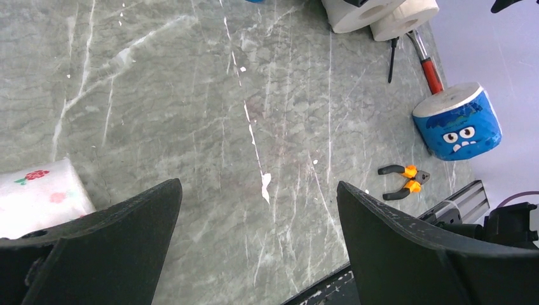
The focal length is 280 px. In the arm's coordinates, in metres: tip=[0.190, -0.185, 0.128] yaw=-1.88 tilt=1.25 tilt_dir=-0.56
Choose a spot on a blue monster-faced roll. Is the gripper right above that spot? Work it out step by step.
Blue monster-faced roll: at (455, 120)
Where the gripper would land: (181, 204)
Offset right in the picture ≈ 0.414 m
Offset up in the picture ≈ 0.159 m
Picture right, in the arm's axes = (cos(yaw), sin(yaw)) = (cos(-1.88), sin(-1.88)) = (-0.304, -0.953)
Picture up, in the arm's axes = (-sin(yaw), cos(yaw)) = (0.953, -0.304)
Move = offset right · picture right + offset up · picture up = 0.414 · (-0.304, -0.953) + 0.159 · (0.953, -0.304) = (0.026, -0.443) m
New position = tip + move = (0.190, -0.185) + (0.026, -0.443) = (0.216, -0.628) m
Length of the move = √(0.026² + (-0.443)²) = 0.444 m
Lined up (within 0.02 m)? 0.444 ≥ 0.02, so no
